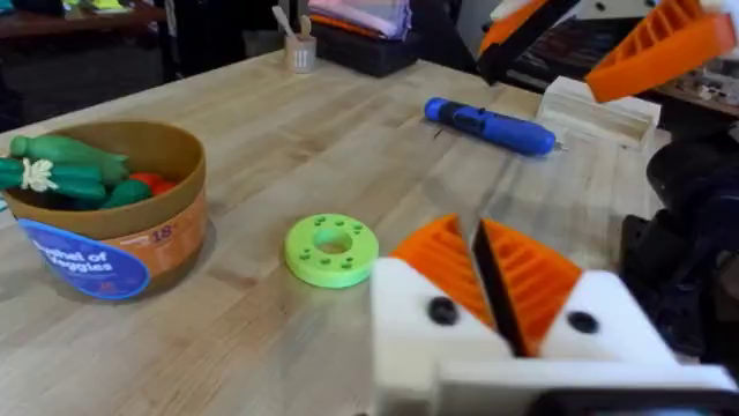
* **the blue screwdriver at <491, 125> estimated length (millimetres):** 211
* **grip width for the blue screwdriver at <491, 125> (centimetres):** 4.5
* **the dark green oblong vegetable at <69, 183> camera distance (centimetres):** 30.0
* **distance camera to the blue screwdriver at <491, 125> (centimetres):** 65.8
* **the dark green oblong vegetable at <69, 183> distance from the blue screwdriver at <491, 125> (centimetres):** 55.4
